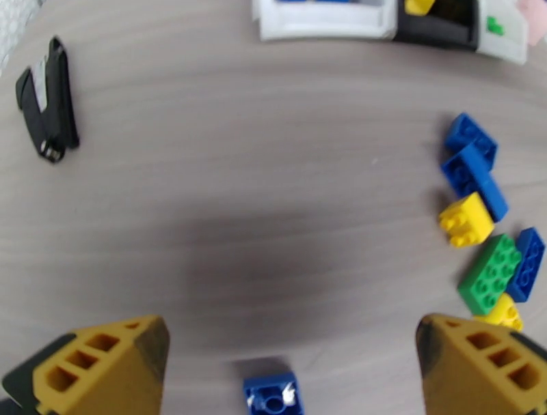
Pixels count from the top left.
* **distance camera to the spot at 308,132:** 20.5 centimetres.
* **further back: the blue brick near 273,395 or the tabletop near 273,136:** The tabletop.
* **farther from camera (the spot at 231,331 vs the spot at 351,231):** The spot at 351,231.
